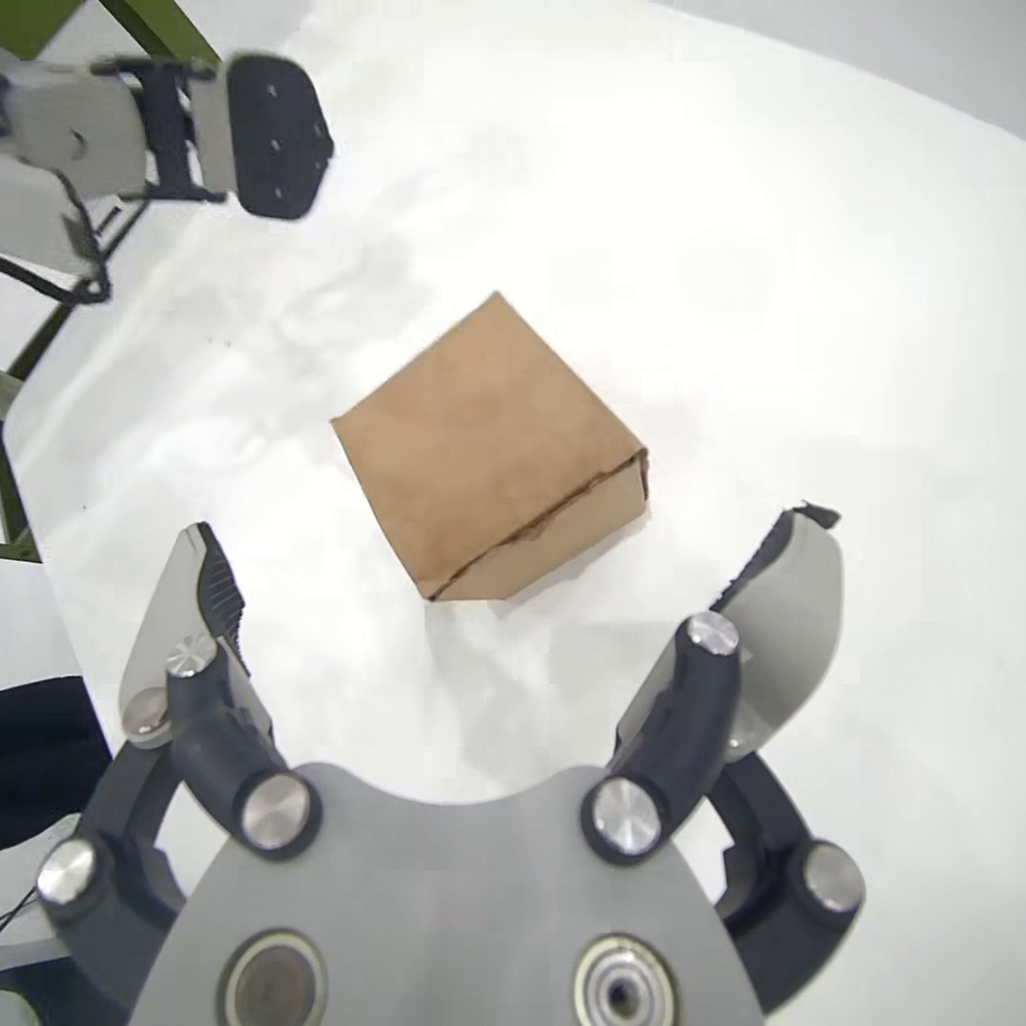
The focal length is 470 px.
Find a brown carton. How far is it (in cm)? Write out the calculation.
Pixel: (493, 468)
Opposite edges: (391, 544), (588, 387)
Size in pixels = sqrt((588 - 391)^2 + (544 - 387)^2) = 252 px
True size: about 8.1 cm
Depth = focal length * true size / size in pixels = 470 * 8.1 / 252 = 15.1 cm
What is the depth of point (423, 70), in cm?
32.3
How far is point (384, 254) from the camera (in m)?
0.297
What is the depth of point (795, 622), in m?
0.072
